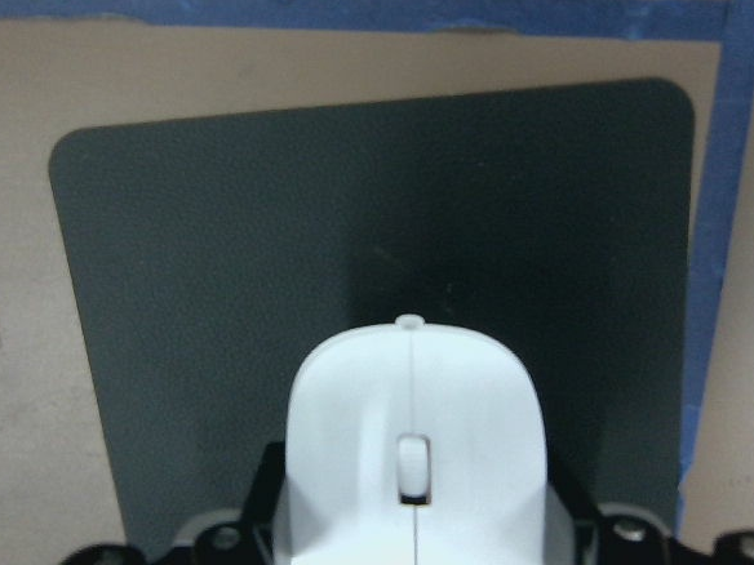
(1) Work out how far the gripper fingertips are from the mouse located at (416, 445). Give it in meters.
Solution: around 0.042 m
